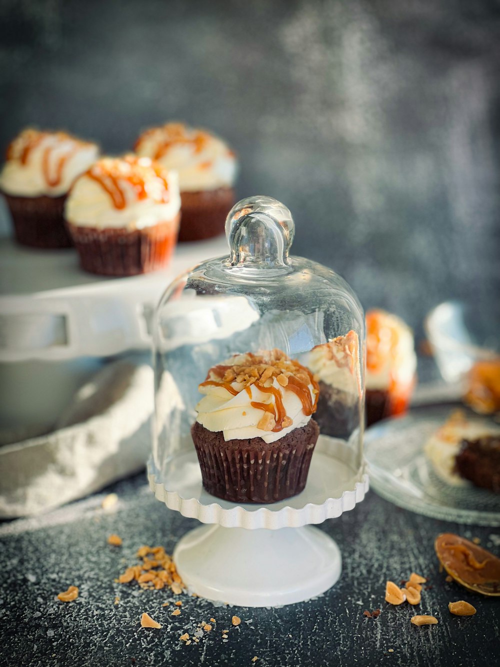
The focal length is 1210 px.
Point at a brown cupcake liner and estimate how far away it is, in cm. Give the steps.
Position in the image: (255, 465)
Edges: (201, 468), (310, 462)
Size in pixels = sqrt((310 - 201)^2 + (468 - 462)^2) = 109 px
Real size: about 5.7 cm
Distance from the camera = focal length * real size / size in pixels = 1210 * 5.7 / 109 = 63.3 cm
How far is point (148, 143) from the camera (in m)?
0.879
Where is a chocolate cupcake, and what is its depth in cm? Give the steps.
Position in the image: (257, 428)
Edges: (246, 502), (267, 352)
Size in pixels = sqrt((267 - 246)^2 + (502 - 352)^2) = 151 px
Real size: about 7.8 cm
Distance from the camera = focal length * real size / size in pixels = 1210 * 7.8 / 151 = 62.5 cm
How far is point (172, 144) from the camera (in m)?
0.859
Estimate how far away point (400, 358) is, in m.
0.815
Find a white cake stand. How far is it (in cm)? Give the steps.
Position in the image: (262, 532)
Edges: (178, 544), (362, 500)
Size in pixels = sqrt((362 - 178)^2 + (544 - 500)^2) = 189 px
Real size: about 10.1 cm
Distance from the camera = focal length * real size / size in pixels = 1210 * 10.1 / 189 = 64.7 cm
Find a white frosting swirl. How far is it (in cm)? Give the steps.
Position in the image: (243, 408)
Edges: (196, 407), (309, 415)
Size in pixels = sqrt((309 - 196)^2 + (415 - 407)^2) = 113 px
Real size: about 5.8 cm
Distance from the camera = focal length * real size / size in pixels = 1210 * 5.8 / 113 = 62.1 cm
